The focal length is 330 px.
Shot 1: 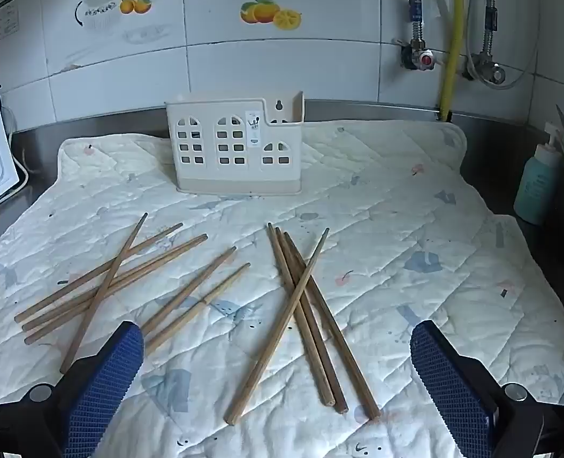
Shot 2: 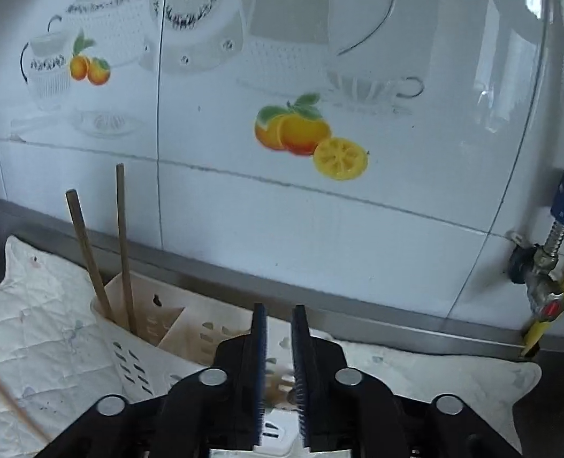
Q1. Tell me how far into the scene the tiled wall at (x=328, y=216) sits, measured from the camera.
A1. Estimated at 30 cm.

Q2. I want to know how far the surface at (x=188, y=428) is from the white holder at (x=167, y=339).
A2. About 21 cm apart.

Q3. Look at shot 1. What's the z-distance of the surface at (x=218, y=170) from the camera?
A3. Roughly 47 cm from the viewpoint.

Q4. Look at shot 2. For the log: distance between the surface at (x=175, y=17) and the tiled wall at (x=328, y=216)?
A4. I'd say 23 cm.

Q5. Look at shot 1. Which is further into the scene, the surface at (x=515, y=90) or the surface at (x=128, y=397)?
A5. I think the surface at (x=515, y=90).

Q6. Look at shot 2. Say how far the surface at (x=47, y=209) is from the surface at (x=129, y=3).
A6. roughly 31 cm

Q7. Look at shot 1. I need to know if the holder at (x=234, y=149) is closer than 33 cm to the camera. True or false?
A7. False.

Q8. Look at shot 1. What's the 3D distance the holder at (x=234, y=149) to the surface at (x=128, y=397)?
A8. Best guess: 34 cm.

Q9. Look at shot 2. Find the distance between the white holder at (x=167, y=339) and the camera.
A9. 25 cm, roughly.

